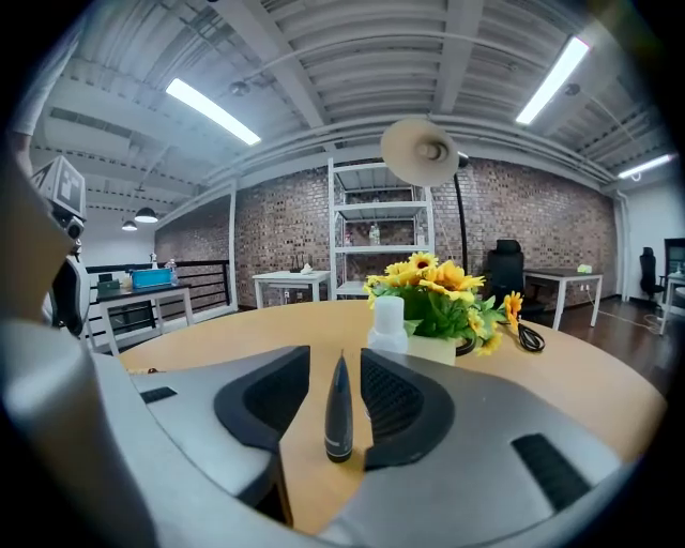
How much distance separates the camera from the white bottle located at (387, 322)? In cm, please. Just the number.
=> 13.6
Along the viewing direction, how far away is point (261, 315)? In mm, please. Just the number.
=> 505
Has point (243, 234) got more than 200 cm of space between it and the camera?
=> Yes.
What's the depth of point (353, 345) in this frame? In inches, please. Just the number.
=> 12.5
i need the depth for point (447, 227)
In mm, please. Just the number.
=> 1916
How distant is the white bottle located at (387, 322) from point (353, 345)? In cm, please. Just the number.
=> 21.6
